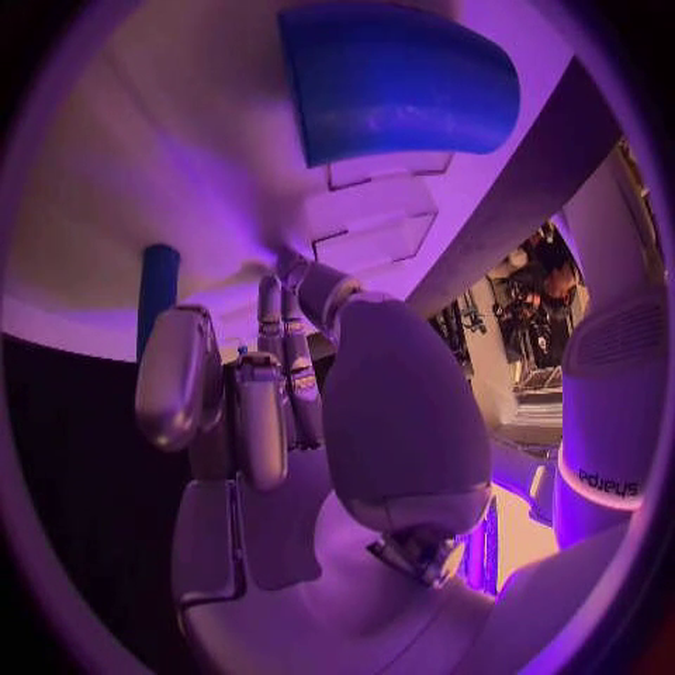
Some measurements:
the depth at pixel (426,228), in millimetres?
99 mm
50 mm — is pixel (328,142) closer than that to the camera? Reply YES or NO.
YES
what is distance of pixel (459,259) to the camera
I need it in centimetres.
20.7 cm
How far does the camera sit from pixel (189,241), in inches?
2.5 in
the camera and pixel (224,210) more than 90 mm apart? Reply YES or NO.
NO
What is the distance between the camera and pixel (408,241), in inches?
4.4 in
